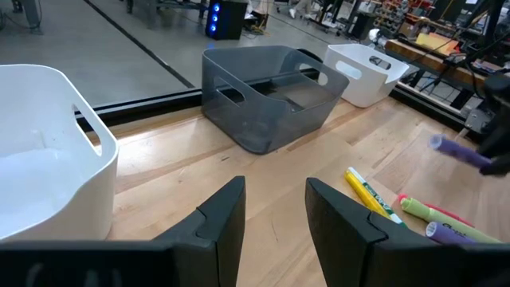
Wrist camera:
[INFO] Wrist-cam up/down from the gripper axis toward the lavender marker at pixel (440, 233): down
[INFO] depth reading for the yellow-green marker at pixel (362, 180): 0.322 m
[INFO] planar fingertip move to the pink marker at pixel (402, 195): 0.178 m right / 0.118 m down
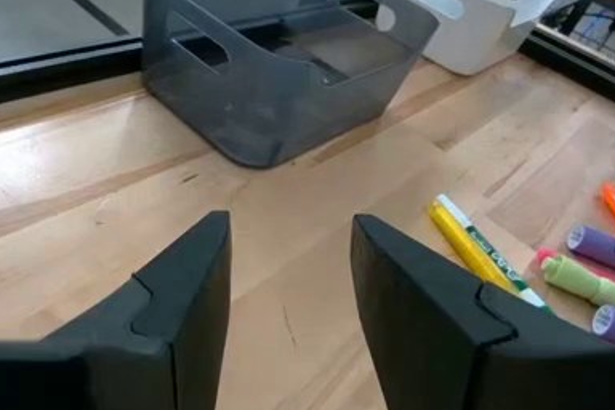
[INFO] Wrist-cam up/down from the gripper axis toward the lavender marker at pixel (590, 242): down
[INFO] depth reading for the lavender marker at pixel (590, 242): 0.335 m
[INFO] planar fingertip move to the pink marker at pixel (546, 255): 0.176 m right / 0.120 m down
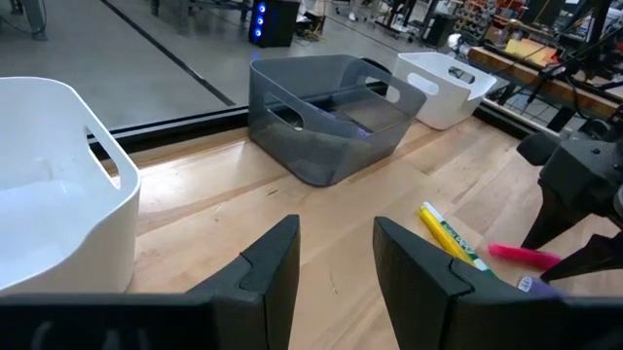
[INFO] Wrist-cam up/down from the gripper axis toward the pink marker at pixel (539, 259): down
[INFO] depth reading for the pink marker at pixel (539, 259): 0.318 m
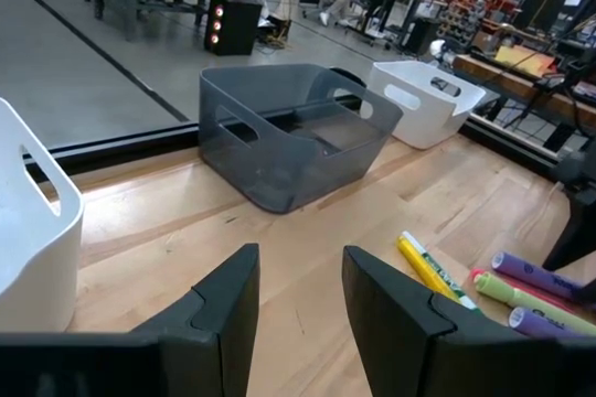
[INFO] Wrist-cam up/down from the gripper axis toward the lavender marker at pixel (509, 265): down
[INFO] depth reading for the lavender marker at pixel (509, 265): 0.335 m
